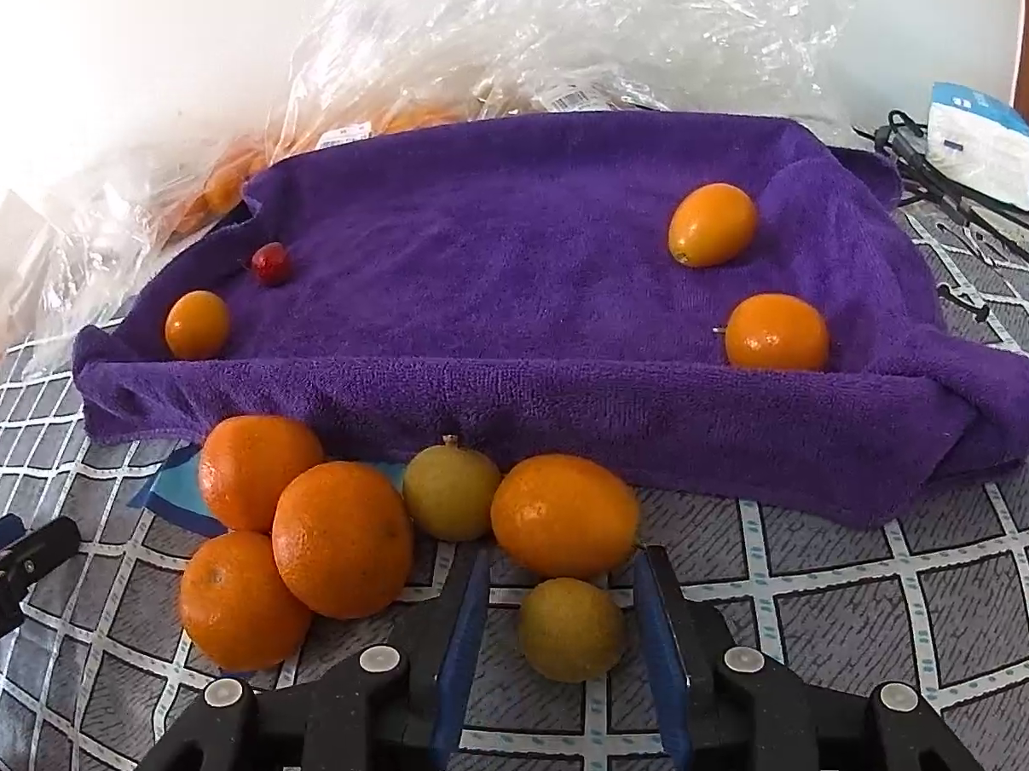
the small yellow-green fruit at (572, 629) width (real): 24 mm
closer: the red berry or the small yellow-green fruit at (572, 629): The small yellow-green fruit
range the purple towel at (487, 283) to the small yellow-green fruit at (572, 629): 150 mm
